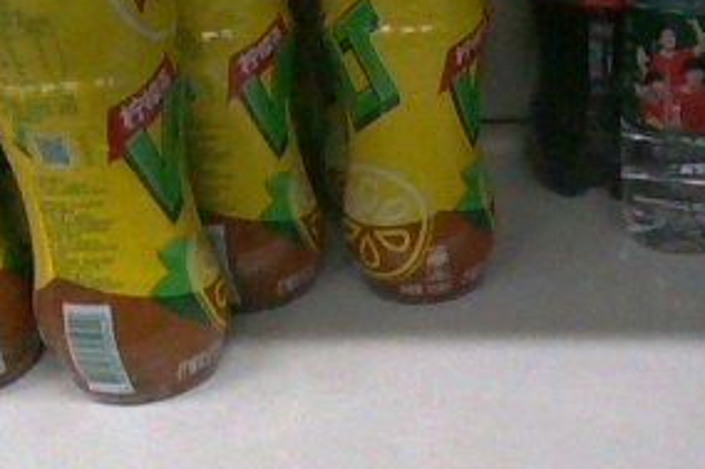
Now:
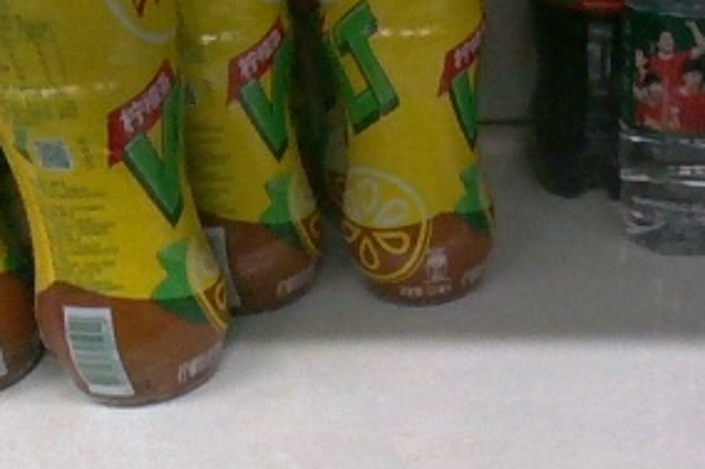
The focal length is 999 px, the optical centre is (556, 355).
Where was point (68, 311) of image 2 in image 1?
[67, 308]
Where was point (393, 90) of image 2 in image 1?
[394, 87]
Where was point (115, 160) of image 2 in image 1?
[115, 156]
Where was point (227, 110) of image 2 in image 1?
[227, 107]
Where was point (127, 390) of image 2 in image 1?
[127, 388]
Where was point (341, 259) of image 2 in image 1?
[341, 257]
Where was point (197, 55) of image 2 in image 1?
[197, 52]
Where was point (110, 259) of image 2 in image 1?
[109, 256]
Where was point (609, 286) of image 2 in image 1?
[610, 285]
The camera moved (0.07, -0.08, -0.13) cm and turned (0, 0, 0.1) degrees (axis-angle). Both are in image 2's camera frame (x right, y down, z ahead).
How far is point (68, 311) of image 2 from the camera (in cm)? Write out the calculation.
In image 1: (67, 308)
Lens distortion: small
Corrected for the turn = (67, 308) rotated by (0, 0, -0.1) degrees = (67, 309)
Shift in y = 309 - 311 = -2 px, too small to triangulate
Depth: about 34.3 cm
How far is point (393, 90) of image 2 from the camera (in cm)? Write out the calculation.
In image 1: (394, 87)
Lens distortion: small
Corrected for the turn = (394, 87) rotated by (0, 0, -0.1) degrees = (394, 87)
Shift in y = 87 - 90 = -3 px, too small to triangulate
Depth: about 38.5 cm
